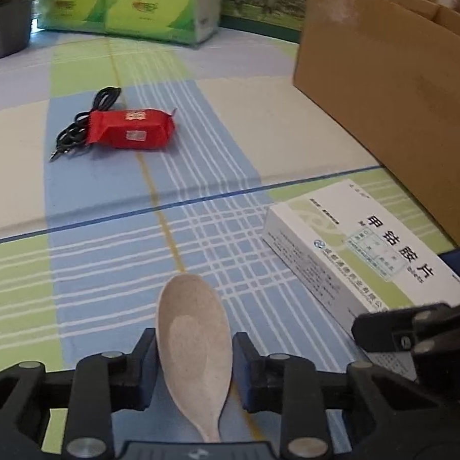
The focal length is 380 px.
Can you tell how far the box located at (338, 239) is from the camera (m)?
0.19 metres
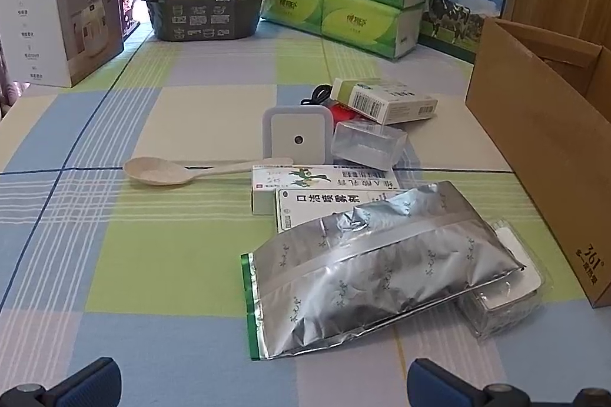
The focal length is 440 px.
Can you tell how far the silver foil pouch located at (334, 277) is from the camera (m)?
0.27 metres
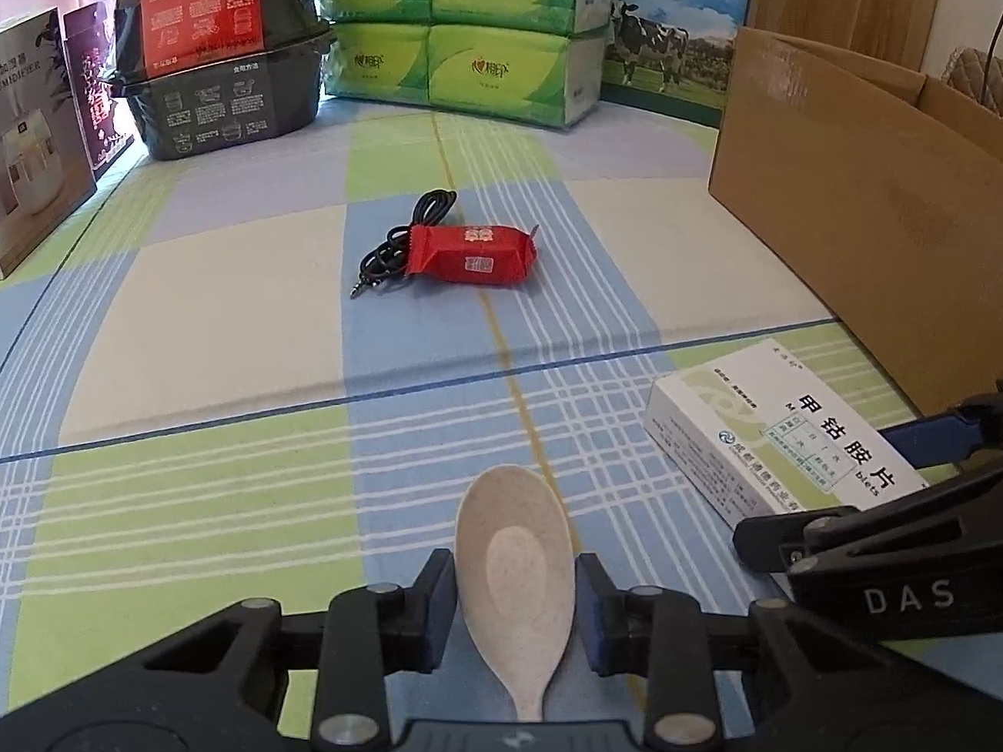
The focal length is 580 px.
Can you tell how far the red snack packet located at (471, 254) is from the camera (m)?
0.26 metres
